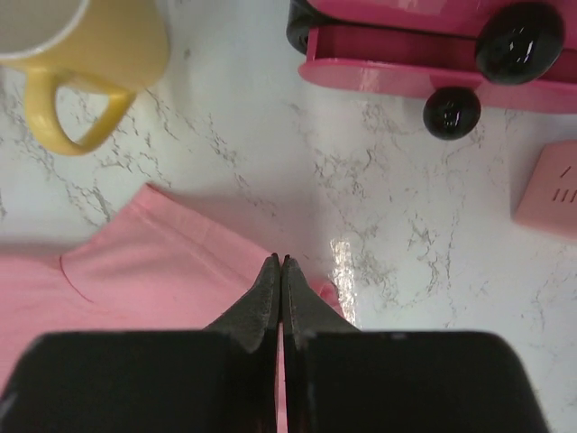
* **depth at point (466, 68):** 182 millimeters
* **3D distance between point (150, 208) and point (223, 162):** 62 millimeters
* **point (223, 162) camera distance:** 245 millimeters
